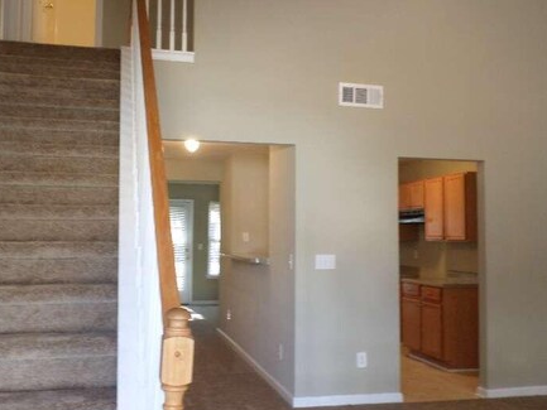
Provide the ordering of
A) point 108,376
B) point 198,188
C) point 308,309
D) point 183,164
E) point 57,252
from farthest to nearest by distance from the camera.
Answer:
point 198,188 > point 183,164 > point 308,309 > point 57,252 > point 108,376

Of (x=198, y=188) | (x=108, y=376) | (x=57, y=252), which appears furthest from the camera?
(x=198, y=188)

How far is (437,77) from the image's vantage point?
4734 mm

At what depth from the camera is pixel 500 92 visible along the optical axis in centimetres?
485

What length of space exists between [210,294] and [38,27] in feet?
19.2

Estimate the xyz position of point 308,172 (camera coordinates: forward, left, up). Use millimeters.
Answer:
(4459, -277, 259)

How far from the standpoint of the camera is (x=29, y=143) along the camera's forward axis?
3.46m

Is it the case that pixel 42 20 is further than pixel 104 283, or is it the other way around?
pixel 42 20

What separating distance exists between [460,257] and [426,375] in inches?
60.5

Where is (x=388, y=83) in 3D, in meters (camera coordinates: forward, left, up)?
(4.64, -0.94, 0.99)

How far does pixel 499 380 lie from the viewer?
469 centimetres

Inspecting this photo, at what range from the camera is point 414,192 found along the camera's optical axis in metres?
7.00

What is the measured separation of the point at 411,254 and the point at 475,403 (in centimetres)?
321

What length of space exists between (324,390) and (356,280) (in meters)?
0.88

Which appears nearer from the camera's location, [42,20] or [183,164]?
[42,20]

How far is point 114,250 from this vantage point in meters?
2.88

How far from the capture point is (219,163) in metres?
7.81

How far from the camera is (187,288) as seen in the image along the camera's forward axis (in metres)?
10.1

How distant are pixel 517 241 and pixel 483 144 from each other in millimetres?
865

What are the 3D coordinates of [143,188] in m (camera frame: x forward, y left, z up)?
(2.17, 0.51, 0.06)

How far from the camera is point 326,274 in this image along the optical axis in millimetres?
4446

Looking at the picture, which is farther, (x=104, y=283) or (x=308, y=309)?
(x=308, y=309)

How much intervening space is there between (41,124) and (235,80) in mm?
1487
